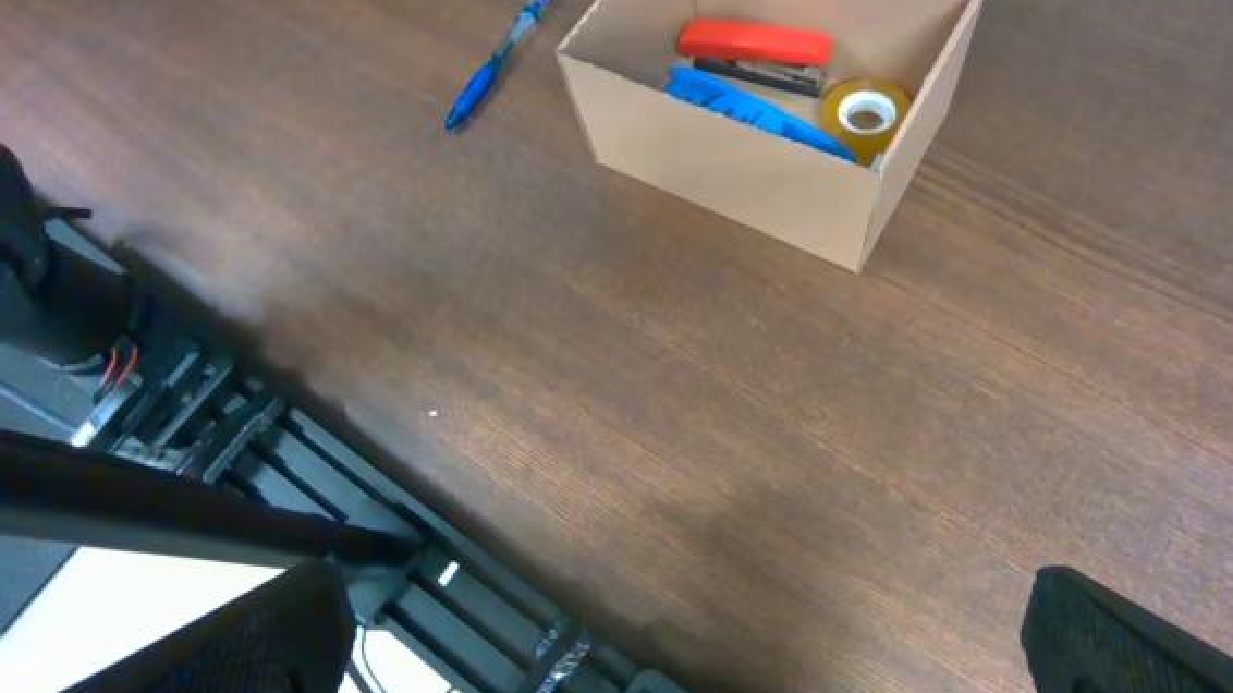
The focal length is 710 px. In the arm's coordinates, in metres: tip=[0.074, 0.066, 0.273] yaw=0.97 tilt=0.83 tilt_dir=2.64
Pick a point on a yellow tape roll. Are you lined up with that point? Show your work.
Yellow tape roll: pixel (863, 105)
Going straight down, the gripper lands at: (752, 623)
Gap right in the picture ~ 0.080 m
Gap up in the picture ~ 0.309 m
Picture right, in the arm's axes = (cos(yaw), sin(yaw)) = (cos(0.97), sin(0.97)) = (0.565, 0.825)
Picture up, in the arm's axes = (-sin(yaw), cos(yaw)) = (-0.825, 0.565)
Move = gap right * picture right + gap up * picture up = 0.080 * (0.565, 0.825) + 0.309 * (-0.825, 0.565) = (-0.210, 0.241) m
Goal = tip + move = (0.074, 0.066) + (-0.210, 0.241) = (-0.136, 0.307) m
Length of the move = sqrt((-0.210)**2 + 0.241**2) = 0.320 m
Lined up (within 0.02 m)? 0.320 >= 0.02, so no
